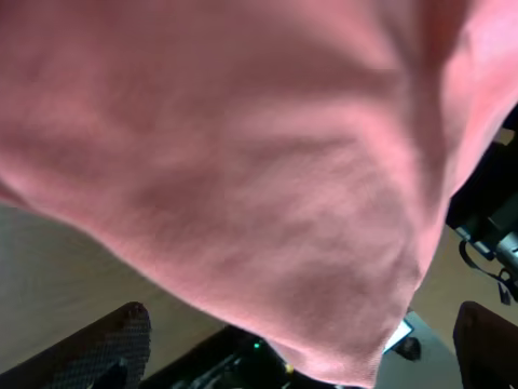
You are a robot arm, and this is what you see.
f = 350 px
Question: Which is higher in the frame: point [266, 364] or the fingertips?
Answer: the fingertips

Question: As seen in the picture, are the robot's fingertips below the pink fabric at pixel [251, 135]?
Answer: yes

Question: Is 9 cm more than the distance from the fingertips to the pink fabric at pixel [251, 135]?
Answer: yes

